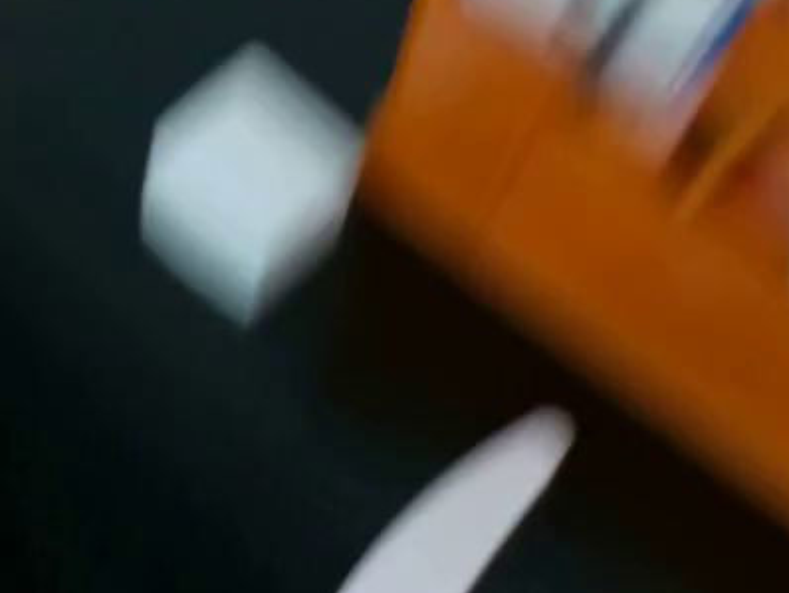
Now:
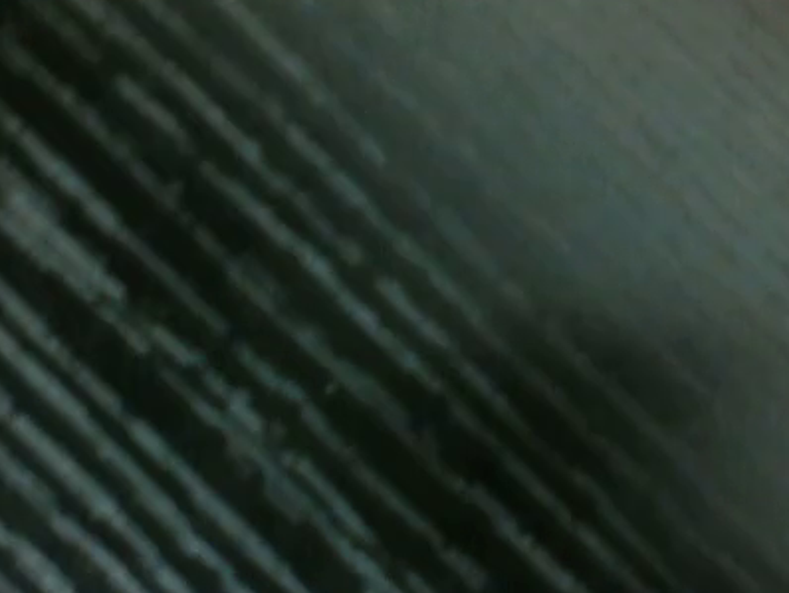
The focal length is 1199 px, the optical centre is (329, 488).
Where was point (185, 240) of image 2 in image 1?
[4, 558]
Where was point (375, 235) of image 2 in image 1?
[95, 555]
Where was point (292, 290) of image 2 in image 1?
[54, 581]
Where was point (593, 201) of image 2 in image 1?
[196, 541]
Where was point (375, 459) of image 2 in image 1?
out of view
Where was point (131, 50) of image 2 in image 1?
out of view
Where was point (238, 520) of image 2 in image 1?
out of view
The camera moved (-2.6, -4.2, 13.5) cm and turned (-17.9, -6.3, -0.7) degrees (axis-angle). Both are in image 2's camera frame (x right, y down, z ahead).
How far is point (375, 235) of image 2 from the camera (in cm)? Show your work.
Same point in image 1: (95, 555)
Lens distortion: small
Without the rotation = (95, 555) rotated by (17.9, 6.3, 0.7) degrees = (227, 173)
Shift in x = 227 − 375 = -148 px
Pixels from centre = 227 − 329 = -102 px
Depth = (focal length × move right − pixels from centre × move ahead) ÷ shift = (1199 × (-2.6) − (-102) × 13.5) ÷ (-148) = (-3117.4 − (-1377)) ÷ (-148) = -1740.4 ÷ (-148) = 11.8 cm
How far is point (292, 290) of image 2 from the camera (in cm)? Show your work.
Same point in image 1: (54, 581)
Lens distortion: small
Without the rotation = (54, 581) rotated by (17.9, 6.3, 0.7) degrees = (187, 200)
Shift in x = 187 − 292 = -105 px
Pixels from centre = 187 − 329 = -142 px
Depth = (focal length × move right − pixels from centre × move ahead) ÷ shift = (1199 × (-2.6) − (-142) × 13.5) ÷ (-105) = (-3117.4 − (-1917)) ÷ (-105) = -1200.4 ÷ (-105) = 11.4 cm
